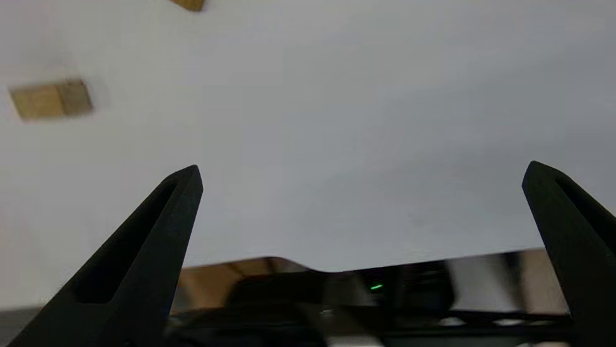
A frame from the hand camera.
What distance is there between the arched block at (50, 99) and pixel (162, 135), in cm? 9.4
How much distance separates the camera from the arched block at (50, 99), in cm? 35.9
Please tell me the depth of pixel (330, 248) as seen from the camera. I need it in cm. 35.4
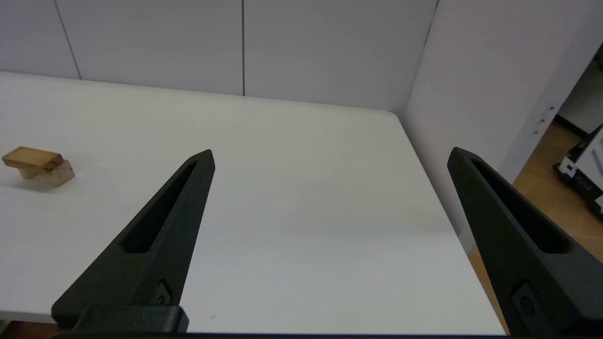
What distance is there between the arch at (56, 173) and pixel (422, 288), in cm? 47.4
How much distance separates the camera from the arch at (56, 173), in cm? 39.7
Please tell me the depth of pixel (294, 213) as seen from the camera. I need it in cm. 40.5
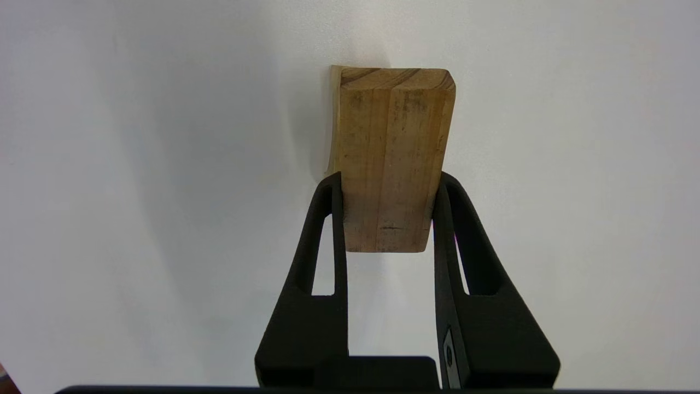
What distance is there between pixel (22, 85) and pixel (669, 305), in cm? 44.7
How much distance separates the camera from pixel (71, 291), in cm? 17.8
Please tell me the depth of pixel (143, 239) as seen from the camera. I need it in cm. 17.8
